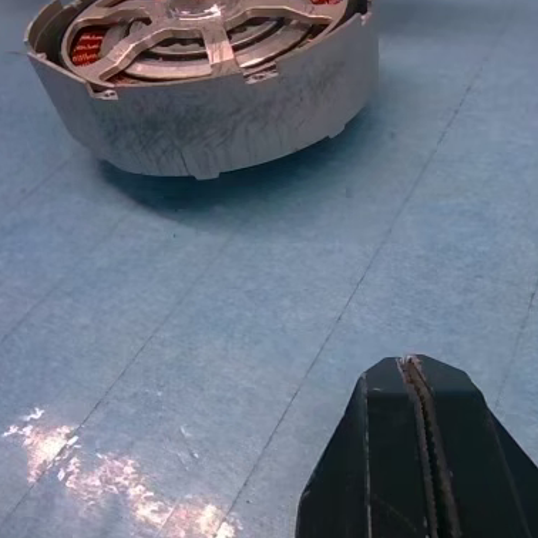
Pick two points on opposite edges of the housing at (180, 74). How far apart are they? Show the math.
Real size ≈ 9.0 cm
Edges: (37, 74), (377, 74)
Apparent size = 377 − 37 = 340 px
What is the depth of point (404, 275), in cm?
13.7
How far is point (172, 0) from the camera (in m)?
0.16
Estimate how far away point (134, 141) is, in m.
0.14
